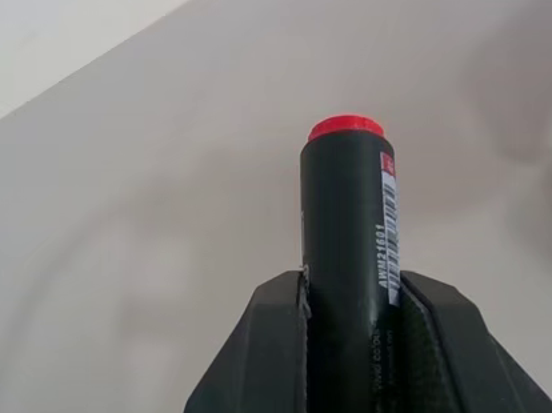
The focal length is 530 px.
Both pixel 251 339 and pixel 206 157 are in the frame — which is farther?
pixel 206 157

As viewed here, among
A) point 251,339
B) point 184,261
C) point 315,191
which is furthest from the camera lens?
point 184,261

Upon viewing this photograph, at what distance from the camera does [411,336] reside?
0.260ft

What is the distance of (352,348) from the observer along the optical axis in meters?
0.08

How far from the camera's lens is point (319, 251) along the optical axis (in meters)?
0.09

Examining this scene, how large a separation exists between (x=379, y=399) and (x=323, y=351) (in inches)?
0.45

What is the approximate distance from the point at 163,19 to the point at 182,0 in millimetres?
15

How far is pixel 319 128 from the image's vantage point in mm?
104

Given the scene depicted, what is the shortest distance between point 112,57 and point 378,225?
0.22m

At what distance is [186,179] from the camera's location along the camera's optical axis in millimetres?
225

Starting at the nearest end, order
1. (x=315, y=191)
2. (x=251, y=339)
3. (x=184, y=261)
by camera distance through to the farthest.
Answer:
(x=251, y=339), (x=315, y=191), (x=184, y=261)

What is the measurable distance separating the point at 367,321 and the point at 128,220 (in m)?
0.16

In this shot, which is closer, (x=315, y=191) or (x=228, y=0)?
(x=315, y=191)

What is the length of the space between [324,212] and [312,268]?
0.01m

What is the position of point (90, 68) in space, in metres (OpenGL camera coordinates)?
(-0.092, 0.069, -0.276)

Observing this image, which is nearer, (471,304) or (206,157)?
(471,304)

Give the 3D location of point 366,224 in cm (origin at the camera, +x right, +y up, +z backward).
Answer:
(1.6, -0.3, -9.2)

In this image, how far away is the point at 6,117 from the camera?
271 millimetres

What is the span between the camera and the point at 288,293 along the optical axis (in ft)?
0.28

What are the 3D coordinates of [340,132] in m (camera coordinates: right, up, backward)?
(0.012, 0.014, -0.101)

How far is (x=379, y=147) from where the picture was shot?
0.10 meters

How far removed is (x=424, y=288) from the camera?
8.3cm

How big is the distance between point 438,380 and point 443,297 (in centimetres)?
1.7
